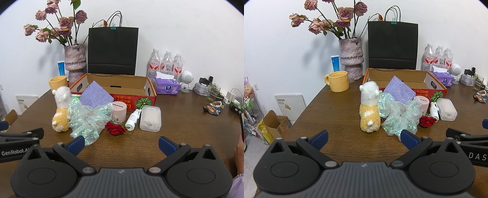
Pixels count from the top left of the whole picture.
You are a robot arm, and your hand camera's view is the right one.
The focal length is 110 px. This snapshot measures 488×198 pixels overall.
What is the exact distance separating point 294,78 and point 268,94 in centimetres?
55.5

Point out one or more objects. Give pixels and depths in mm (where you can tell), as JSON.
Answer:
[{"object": "iridescent wrap", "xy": [398, 115], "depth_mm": 292}, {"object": "black paper bag", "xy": [392, 45], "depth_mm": 508}, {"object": "plush alpaca", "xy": [369, 111], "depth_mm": 300}, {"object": "open cardboard box", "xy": [398, 76]}, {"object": "yellow mug", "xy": [338, 81], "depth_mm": 502}]

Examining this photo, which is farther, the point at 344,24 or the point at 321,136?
the point at 344,24

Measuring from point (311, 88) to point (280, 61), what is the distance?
398mm

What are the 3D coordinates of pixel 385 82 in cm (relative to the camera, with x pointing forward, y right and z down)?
(59.2, 11.2, -11.0)

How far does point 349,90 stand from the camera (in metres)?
0.538

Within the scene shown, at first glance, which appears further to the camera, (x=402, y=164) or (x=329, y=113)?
(x=329, y=113)

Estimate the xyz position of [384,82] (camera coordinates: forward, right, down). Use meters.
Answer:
(0.593, 0.106, -0.110)

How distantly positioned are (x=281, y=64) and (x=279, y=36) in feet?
0.835

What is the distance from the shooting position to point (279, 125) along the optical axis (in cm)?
93.3

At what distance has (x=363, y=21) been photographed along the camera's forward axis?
1.790 ft

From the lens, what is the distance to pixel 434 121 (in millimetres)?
281

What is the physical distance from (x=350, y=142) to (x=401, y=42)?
1.650 ft

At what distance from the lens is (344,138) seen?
0.296 meters

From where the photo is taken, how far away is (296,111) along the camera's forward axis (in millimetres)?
1003

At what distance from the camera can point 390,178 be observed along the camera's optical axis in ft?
0.153

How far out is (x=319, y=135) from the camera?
11.6 cm

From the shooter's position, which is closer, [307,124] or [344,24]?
[307,124]
